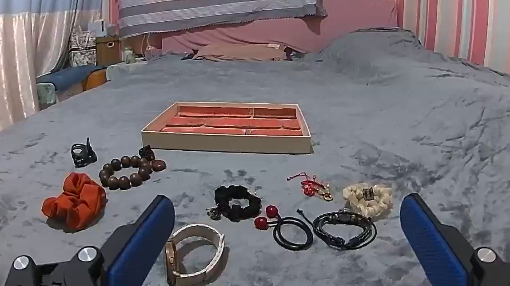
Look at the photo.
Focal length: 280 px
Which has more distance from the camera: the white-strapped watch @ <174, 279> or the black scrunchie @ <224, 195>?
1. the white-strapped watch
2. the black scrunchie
2.
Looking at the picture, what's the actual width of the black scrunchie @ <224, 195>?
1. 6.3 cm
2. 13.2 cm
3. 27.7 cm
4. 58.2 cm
1.
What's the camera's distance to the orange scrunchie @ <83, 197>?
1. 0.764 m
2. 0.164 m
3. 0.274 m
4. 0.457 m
3.
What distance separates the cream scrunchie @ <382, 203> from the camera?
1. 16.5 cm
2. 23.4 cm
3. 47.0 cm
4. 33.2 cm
4.
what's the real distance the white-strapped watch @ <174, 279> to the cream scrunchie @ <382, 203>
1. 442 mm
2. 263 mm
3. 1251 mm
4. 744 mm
2.
